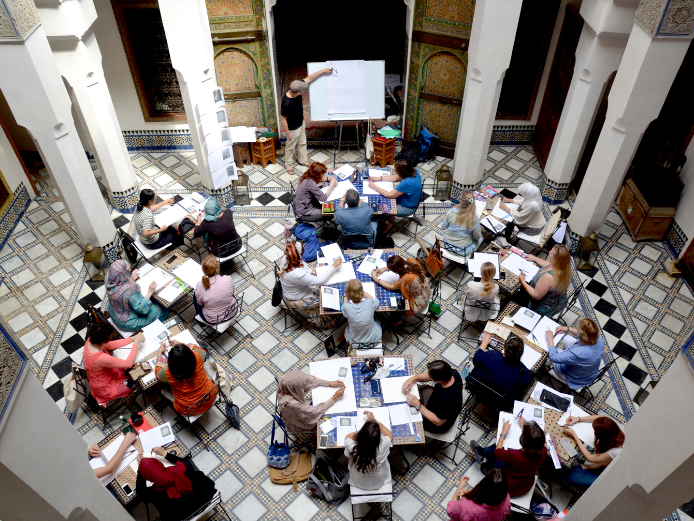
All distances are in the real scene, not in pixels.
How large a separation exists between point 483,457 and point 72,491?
13.2ft

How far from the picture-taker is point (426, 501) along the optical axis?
5240 mm

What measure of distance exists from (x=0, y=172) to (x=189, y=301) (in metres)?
4.07

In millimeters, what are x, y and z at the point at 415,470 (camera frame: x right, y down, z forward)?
(762, 2321, 5482)

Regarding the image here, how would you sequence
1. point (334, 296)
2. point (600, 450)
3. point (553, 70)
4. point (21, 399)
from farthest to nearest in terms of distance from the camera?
point (553, 70), point (334, 296), point (600, 450), point (21, 399)

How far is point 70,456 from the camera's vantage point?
333cm

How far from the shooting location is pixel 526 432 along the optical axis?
4394 mm

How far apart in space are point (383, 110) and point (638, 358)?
575 cm

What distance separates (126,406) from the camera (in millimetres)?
6043

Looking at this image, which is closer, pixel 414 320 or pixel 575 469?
pixel 575 469

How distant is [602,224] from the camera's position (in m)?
7.93

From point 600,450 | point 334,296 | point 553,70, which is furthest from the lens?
point 553,70

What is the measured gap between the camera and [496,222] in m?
7.40

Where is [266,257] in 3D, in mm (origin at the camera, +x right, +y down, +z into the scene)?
(-1279, -55, 7879)

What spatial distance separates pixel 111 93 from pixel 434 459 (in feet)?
27.5

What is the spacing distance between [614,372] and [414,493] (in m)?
3.12

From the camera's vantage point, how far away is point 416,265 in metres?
6.20

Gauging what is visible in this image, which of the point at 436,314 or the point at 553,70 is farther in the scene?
the point at 553,70

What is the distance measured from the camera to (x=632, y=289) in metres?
7.39

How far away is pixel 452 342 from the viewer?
6.72 meters

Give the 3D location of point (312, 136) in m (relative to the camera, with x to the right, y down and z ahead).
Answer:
(-0.70, -2.53, 10.14)

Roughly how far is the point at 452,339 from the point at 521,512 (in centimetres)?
248

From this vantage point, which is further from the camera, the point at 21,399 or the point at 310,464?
the point at 310,464
